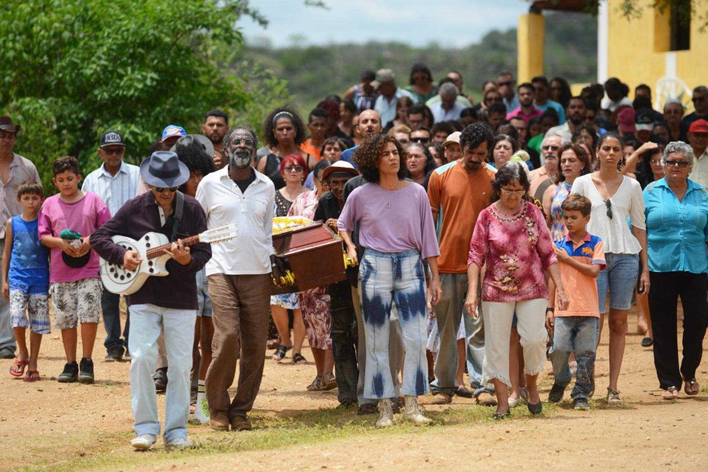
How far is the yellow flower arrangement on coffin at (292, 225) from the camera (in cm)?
1956.2
